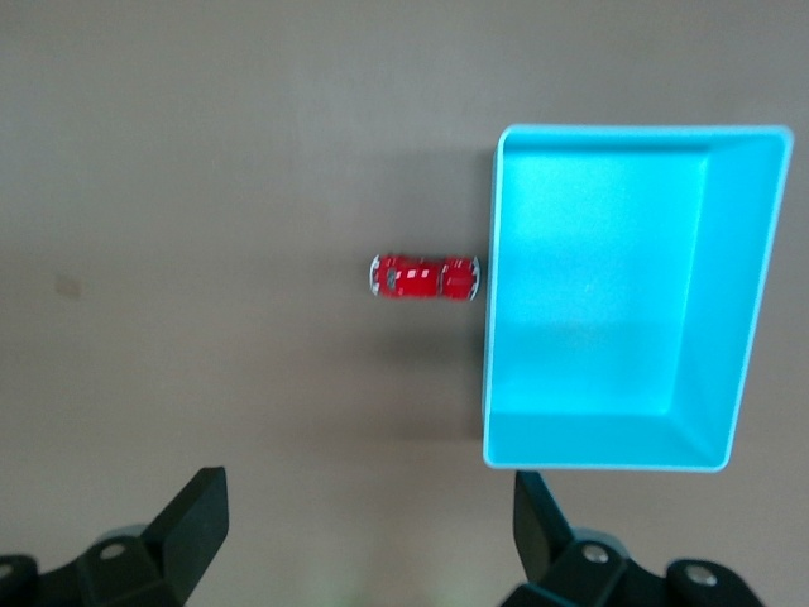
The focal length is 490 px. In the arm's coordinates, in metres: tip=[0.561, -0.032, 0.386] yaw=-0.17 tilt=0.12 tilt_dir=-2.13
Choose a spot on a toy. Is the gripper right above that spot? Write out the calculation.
Toy: at (424, 277)
Spot straight below the gripper: (409, 286)
Gap right in the image ≈ 0.016 m
Gap up in the image ≈ 0.009 m
Image right, in the arm's axes = (cos(yaw), sin(yaw)) = (cos(-0.17), sin(-0.17)) = (0.986, -0.169)
Image up, in the arm's axes = (-sin(yaw), cos(yaw)) = (0.169, 0.986)
Move = gap right × image right + gap up × image up = 0.016 × (0.986, -0.169) + 0.009 × (0.169, 0.986) = (0.017, 0.006) m
New position = tip + move = (0.561, -0.032) + (0.017, 0.006) = (0.578, -0.026) m
Distance to move = √(0.017² + 0.006²) = 0.018 m
Lined up (within 0.02 m)? 0.018 < 0.02, so yes
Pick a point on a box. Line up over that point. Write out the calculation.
Box: at (594, 290)
Spot straight below the gripper: (409, 286)
Gap right in the image ≈ 0.202 m
Gap up in the image ≈ -0.012 m
Image right, in the arm's axes = (cos(yaw), sin(yaw)) = (cos(-0.17), sin(-0.17)) = (0.986, -0.169)
Image up, in the arm's axes = (-sin(yaw), cos(yaw)) = (0.169, 0.986)
Move = gap right × image right + gap up × image up = 0.202 × (0.986, -0.169) + (-0.012) × (0.169, 0.986) = (0.197, -0.046) m
New position = tip + move = (0.561, -0.032) + (0.197, -0.046) = (0.758, -0.078) m
Distance to move = √(0.197² + (-0.046)²) = 0.202 m
Lined up before moving (within 0.02 m)? 0.202 ≥ 0.02, so no
